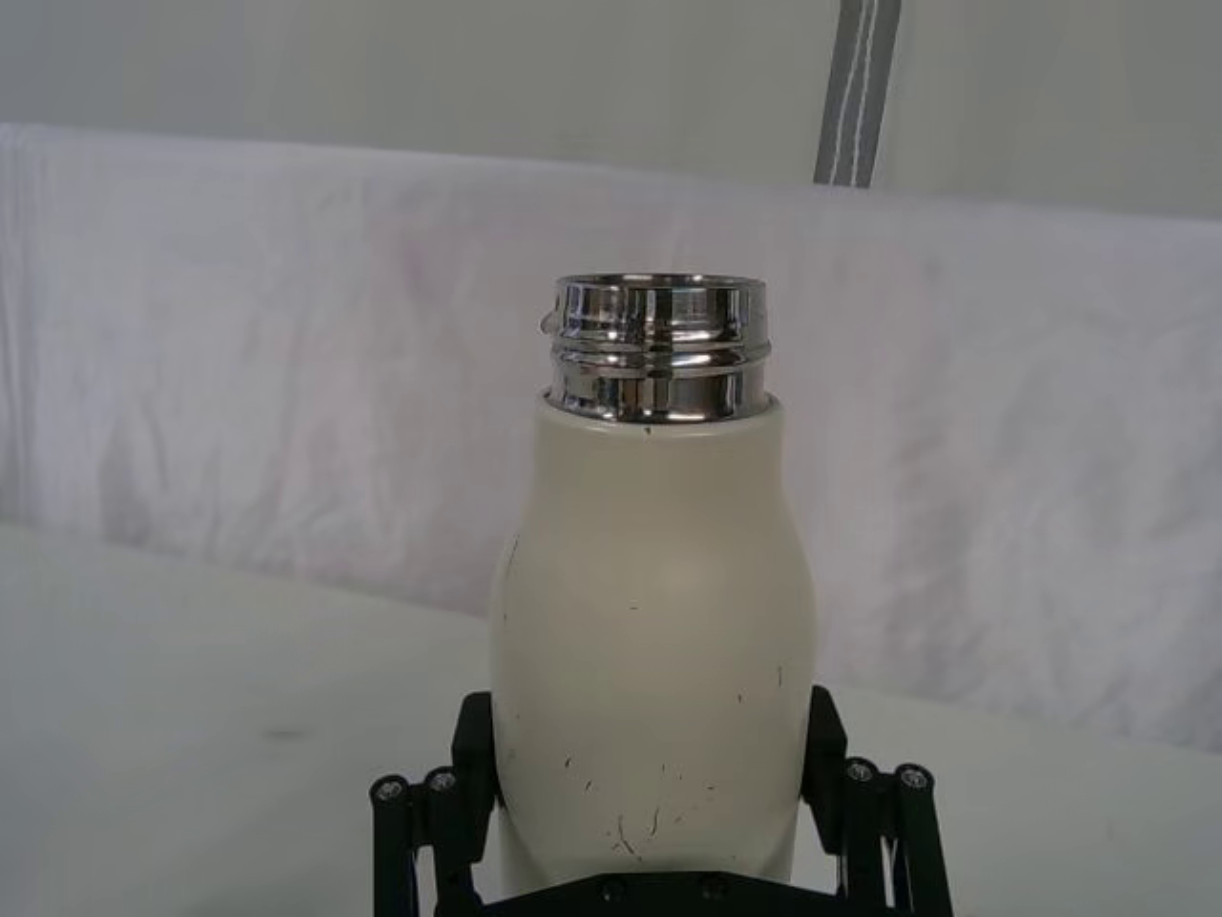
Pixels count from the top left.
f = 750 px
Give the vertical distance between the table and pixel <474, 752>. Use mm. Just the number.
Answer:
142
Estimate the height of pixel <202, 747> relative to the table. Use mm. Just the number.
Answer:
0
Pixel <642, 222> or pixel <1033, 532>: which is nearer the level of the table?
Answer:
pixel <1033, 532>
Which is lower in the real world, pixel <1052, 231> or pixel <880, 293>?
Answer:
pixel <880, 293>
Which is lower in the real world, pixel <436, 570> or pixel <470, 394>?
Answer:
pixel <436, 570>
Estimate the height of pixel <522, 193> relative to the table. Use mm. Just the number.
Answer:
282
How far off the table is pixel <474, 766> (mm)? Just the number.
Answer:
140
